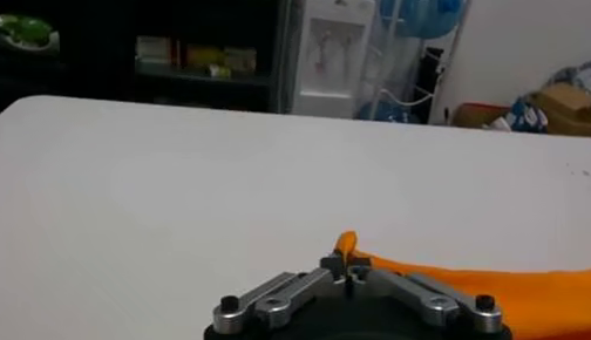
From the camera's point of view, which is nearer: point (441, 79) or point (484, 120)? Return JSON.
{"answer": "point (441, 79)"}
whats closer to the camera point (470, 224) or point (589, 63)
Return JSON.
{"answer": "point (470, 224)"}
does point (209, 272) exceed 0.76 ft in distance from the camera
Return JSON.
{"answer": true}
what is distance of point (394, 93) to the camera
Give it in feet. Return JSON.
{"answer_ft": 7.1}
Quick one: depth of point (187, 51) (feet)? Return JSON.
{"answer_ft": 5.9}
